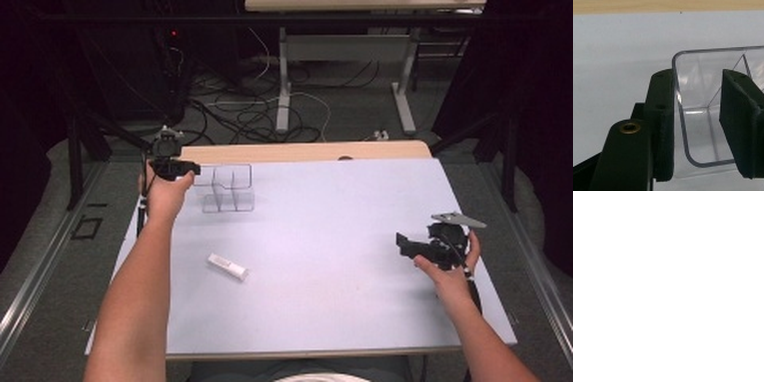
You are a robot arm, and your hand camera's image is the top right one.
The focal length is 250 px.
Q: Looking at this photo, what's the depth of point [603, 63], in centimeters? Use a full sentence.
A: Seen from the camera, point [603, 63] lies at a depth of 24.4 centimeters.
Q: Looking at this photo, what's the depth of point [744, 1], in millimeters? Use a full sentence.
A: From the viewpoint of this photo, point [744, 1] is 311 millimeters away.
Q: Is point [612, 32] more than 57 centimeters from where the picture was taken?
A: No
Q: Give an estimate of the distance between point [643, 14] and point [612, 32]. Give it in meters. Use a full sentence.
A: From point [643, 14] to point [612, 32] it is 0.040 meters.
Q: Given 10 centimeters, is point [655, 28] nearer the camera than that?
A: No
